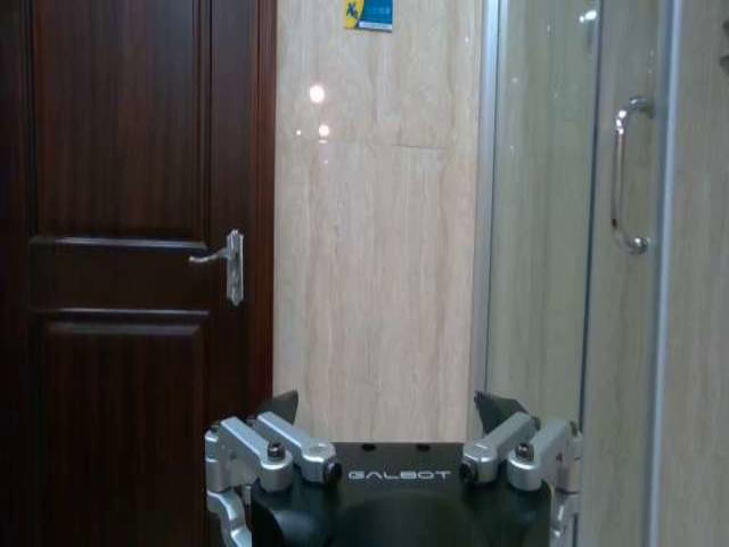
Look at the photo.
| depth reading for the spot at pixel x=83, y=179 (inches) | 37 |
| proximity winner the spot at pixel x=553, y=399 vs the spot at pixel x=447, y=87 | spot at pixel x=553, y=399 |
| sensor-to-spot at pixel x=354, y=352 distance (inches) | 37 |
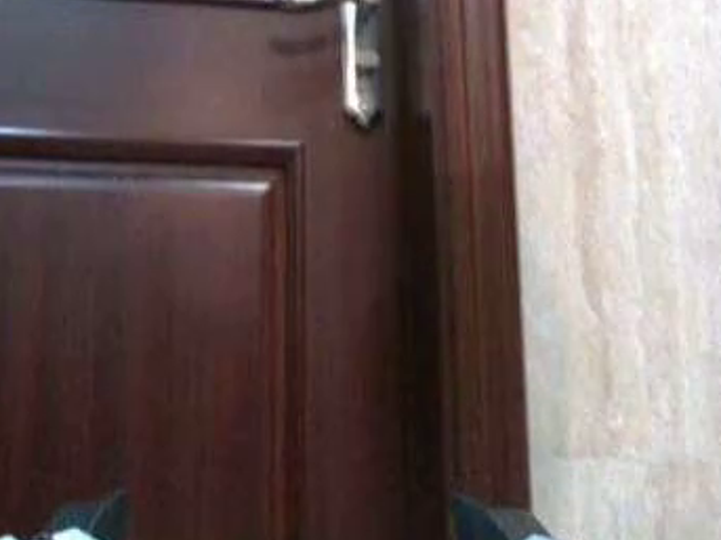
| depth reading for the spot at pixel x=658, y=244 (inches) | 30 |
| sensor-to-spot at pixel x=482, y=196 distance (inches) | 27 |
